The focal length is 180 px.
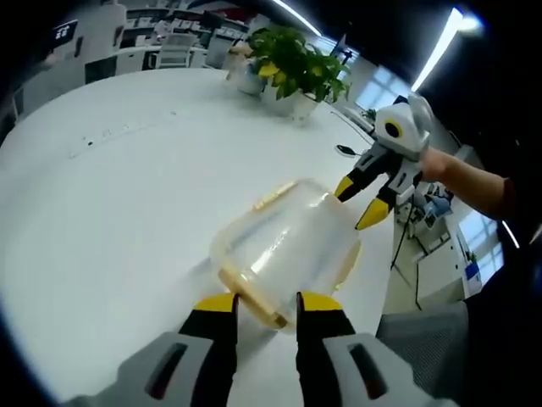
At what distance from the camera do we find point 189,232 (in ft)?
0.646

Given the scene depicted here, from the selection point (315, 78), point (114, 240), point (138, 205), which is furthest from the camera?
point (315, 78)

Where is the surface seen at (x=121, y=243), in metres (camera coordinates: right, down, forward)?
(-0.163, 0.037, 0.149)

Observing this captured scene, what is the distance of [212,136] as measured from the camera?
0.332m

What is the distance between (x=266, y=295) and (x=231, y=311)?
0.035 meters

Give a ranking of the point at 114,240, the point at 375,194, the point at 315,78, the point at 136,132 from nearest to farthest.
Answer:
the point at 114,240 → the point at 136,132 → the point at 315,78 → the point at 375,194

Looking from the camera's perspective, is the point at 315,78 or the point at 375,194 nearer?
the point at 315,78

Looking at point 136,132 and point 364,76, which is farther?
point 364,76

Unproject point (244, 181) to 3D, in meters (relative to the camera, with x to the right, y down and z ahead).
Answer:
(-0.037, -0.049, 0.288)

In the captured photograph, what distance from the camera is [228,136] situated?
35.3 cm

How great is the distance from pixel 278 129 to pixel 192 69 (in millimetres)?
691

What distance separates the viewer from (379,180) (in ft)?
2.098

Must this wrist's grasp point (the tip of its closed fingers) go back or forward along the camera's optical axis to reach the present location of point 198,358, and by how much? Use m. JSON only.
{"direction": "back", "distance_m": 0.080}

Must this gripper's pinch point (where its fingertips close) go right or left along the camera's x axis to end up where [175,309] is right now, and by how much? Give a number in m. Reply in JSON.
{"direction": "left", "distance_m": 0.087}

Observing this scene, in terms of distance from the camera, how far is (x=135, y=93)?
343 millimetres

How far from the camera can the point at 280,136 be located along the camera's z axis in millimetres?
456

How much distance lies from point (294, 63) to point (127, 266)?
610mm

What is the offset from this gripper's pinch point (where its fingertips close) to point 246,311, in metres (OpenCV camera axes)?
(-0.020, 0.057, 0.045)

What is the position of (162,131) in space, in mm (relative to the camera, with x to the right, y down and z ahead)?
(-208, -158, 284)

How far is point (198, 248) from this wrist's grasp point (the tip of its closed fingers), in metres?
0.101

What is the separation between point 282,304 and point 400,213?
329.0cm

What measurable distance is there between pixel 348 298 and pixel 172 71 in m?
1.044

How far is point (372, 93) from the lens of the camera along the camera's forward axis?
3.650 meters

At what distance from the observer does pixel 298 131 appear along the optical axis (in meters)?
0.544

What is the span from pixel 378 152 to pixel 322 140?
406 millimetres

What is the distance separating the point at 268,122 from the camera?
0.488 metres

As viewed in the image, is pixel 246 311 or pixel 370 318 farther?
pixel 370 318
